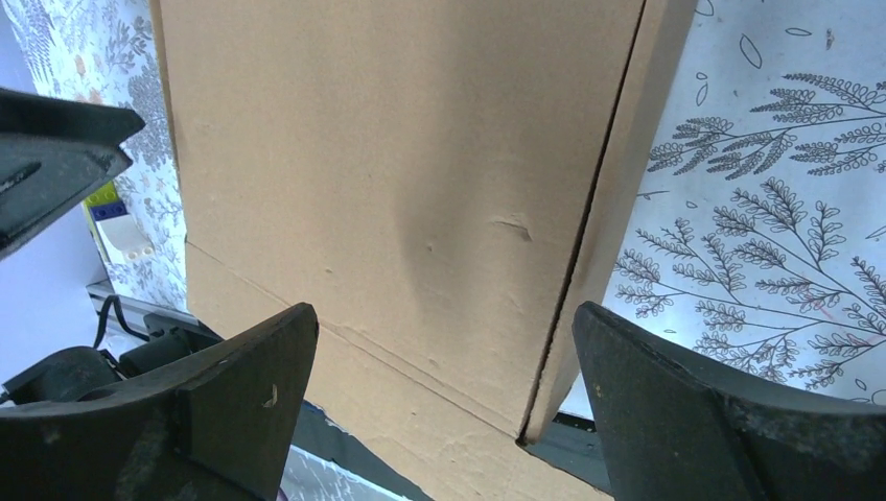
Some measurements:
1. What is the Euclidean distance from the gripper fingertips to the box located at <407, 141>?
That's about 70 mm.
